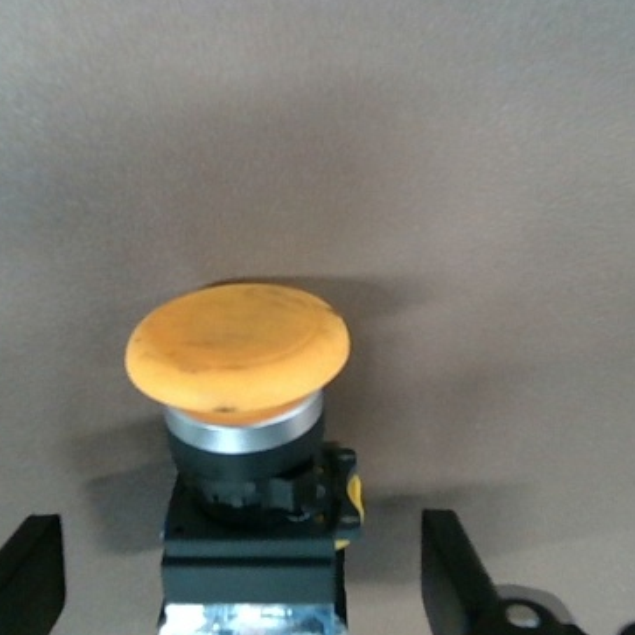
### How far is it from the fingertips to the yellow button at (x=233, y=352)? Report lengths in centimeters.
around 7.0 cm

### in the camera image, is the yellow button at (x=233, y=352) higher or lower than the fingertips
higher

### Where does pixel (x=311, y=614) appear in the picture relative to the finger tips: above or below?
below

